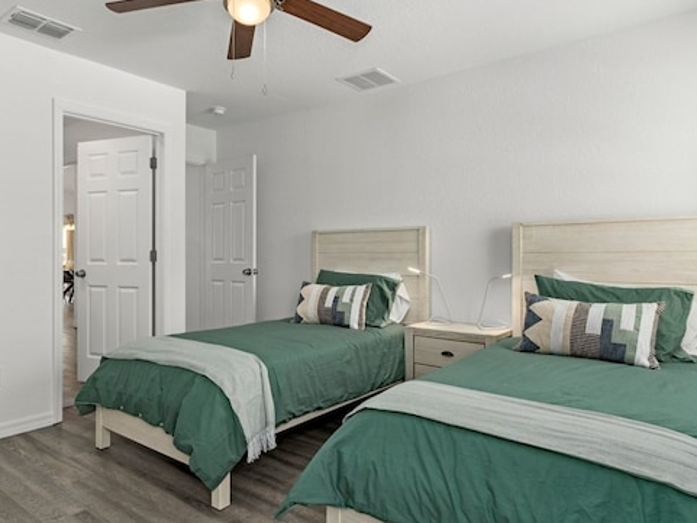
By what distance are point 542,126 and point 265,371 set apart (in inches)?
95.7

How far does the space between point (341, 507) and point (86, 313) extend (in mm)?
3432

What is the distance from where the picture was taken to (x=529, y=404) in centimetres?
175

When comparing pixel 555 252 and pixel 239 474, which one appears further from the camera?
pixel 555 252

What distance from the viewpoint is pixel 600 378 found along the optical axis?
7.09 feet

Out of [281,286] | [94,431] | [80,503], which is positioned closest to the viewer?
[80,503]

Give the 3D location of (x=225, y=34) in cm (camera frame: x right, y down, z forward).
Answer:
(-76, -140, 307)

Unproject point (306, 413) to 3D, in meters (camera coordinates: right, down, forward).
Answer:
(-0.23, 0.83, 2.74)

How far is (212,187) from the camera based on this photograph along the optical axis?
16.6 feet

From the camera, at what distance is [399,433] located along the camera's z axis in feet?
5.60

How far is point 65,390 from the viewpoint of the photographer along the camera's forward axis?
399cm

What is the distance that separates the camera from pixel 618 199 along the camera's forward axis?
126 inches

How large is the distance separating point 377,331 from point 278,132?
2.36 meters

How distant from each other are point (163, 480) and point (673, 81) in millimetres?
3534

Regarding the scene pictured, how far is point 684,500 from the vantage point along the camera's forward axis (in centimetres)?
129

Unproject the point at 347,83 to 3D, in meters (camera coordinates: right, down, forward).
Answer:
(-0.02, -1.39, 3.97)

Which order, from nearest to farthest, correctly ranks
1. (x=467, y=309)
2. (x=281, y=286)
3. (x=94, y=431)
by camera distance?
(x=94, y=431) < (x=467, y=309) < (x=281, y=286)

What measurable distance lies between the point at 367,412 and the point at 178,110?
321cm

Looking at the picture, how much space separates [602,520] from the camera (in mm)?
1331

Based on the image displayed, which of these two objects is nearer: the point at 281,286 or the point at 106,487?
the point at 106,487

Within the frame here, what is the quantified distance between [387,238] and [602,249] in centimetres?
155

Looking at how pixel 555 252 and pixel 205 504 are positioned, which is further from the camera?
pixel 555 252

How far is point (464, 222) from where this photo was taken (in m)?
3.80
